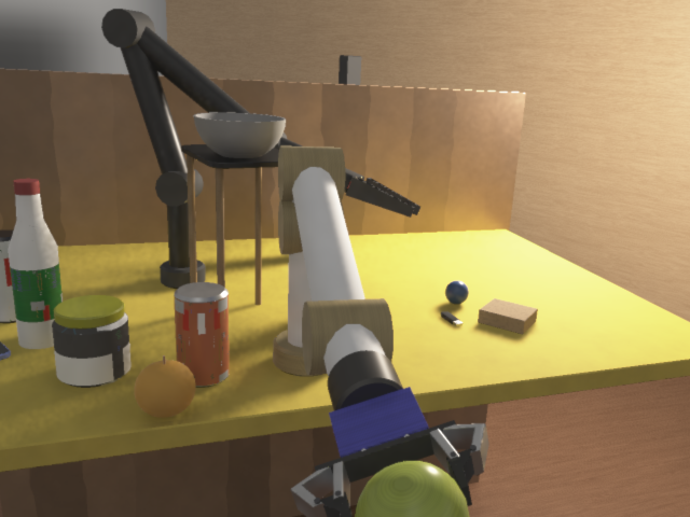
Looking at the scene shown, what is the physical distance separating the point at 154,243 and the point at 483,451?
1107mm

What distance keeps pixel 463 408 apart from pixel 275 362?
1.072 meters

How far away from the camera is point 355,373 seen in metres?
0.530

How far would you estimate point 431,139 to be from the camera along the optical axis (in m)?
1.552

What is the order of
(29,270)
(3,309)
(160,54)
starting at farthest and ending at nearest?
(160,54) > (3,309) > (29,270)

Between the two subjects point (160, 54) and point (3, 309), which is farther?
point (160, 54)

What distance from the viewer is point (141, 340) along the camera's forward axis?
95.8 cm

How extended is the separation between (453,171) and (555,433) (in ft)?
3.661

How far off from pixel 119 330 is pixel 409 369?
15.14 inches

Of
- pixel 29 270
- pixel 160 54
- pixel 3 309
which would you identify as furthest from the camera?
pixel 160 54

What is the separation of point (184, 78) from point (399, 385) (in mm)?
757

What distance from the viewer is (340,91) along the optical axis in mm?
1453

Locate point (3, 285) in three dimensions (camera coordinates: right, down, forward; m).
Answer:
(-0.501, 0.040, 0.978)

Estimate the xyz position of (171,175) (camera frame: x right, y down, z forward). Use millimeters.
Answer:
(-292, -142, 1112)

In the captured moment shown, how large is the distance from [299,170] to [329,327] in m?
0.272

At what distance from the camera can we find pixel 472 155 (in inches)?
62.85

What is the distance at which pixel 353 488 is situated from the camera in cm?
179.5

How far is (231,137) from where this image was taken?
85.6 cm

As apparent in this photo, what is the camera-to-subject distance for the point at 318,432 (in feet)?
5.600

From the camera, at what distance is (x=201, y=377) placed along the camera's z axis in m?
0.823

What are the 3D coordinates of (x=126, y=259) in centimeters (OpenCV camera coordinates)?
(-43.6, 0.1, 132.0)
